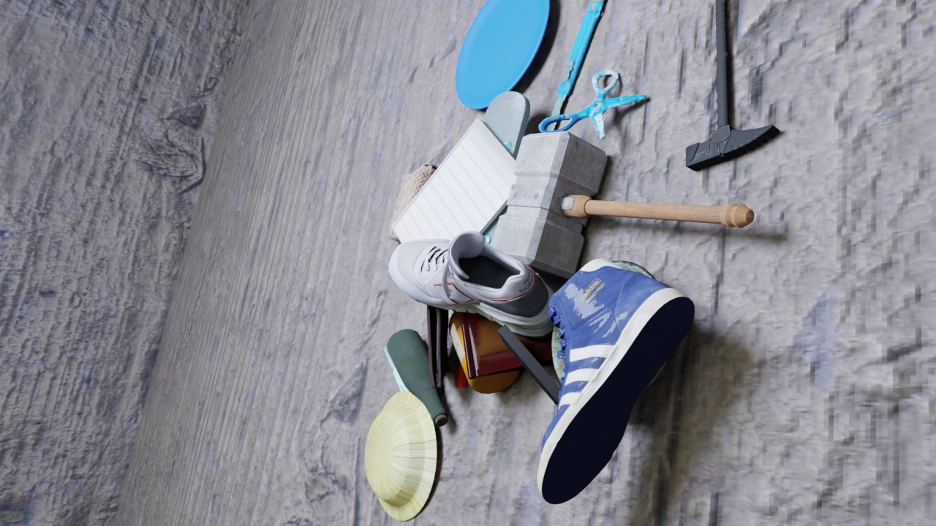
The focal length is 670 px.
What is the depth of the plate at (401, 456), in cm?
98.2
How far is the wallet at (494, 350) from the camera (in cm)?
81.2
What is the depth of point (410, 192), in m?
1.077
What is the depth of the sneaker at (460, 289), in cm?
79.2
